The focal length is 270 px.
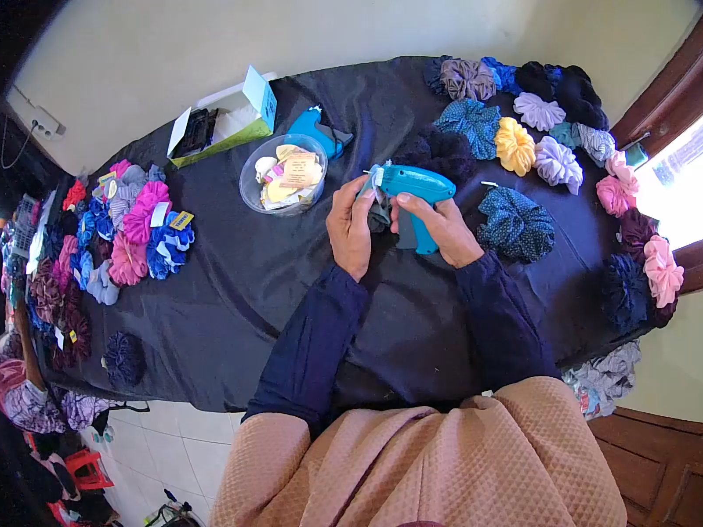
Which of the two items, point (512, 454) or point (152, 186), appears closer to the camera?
point (512, 454)

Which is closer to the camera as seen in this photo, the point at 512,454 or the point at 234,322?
the point at 512,454

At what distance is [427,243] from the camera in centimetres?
37.1

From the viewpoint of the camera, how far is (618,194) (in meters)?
0.344

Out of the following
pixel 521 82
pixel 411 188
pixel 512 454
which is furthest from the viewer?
pixel 521 82

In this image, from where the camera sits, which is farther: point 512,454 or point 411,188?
point 411,188

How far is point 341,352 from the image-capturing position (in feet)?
1.198

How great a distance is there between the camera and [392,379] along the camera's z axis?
1.196 ft

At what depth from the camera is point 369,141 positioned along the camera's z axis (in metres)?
0.449

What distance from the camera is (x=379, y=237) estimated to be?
0.404 m

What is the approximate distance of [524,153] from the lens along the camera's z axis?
0.383m

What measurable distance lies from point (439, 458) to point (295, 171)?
0.442 meters

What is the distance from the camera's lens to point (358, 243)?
33.5 centimetres

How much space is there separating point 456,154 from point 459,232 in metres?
0.157

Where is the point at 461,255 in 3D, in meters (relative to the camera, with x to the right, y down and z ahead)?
(0.142, -0.010, 0.330)

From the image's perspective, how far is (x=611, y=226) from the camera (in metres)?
0.370

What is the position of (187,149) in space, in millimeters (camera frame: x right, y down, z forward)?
(-361, -244, 466)

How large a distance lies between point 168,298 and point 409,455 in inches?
19.26

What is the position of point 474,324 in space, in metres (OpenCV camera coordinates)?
(0.174, 0.086, 0.348)

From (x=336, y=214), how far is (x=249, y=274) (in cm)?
18.4

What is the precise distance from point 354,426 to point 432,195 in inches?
11.89

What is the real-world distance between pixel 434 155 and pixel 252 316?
15.30 inches

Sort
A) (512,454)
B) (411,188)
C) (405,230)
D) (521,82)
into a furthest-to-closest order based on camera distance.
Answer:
(521,82) → (405,230) → (411,188) → (512,454)
